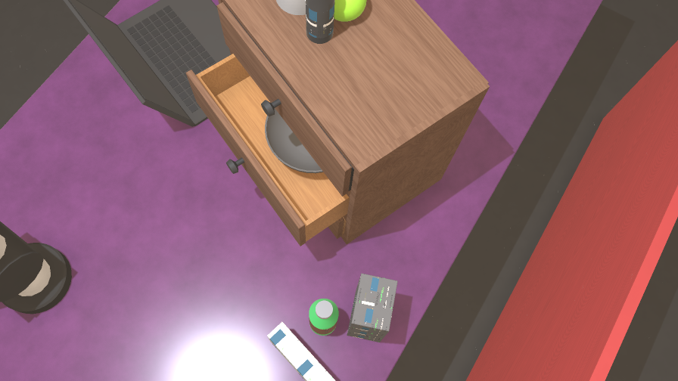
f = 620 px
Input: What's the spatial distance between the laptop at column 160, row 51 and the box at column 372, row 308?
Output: 75.9 cm
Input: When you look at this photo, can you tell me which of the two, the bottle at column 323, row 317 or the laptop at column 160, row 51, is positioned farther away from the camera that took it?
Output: the laptop
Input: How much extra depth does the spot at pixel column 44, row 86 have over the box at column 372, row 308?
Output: 30.3 cm
